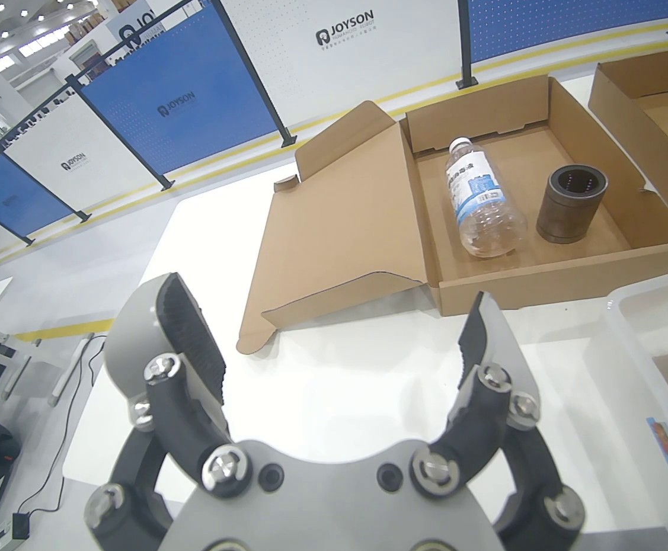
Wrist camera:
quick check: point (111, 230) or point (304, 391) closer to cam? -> Point (304, 391)
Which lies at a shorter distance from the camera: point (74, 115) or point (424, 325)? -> Point (424, 325)
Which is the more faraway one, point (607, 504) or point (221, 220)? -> Point (221, 220)
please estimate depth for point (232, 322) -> 16.5in
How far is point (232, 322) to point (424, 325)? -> 10.7in
